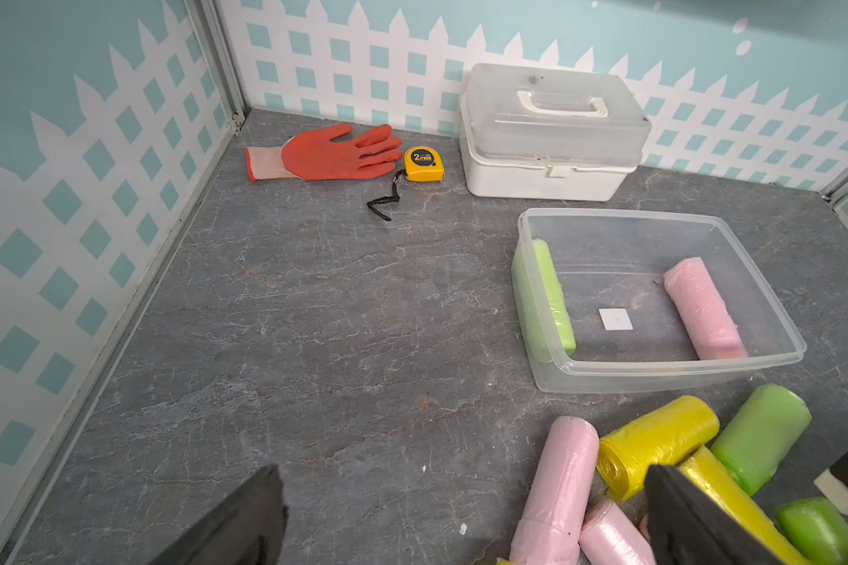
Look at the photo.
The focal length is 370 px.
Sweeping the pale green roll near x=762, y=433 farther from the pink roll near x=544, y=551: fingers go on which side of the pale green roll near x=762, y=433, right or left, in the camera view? Left.
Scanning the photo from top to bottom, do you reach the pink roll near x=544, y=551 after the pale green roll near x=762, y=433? Yes.
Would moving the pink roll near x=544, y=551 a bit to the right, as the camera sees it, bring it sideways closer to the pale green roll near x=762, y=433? Yes.
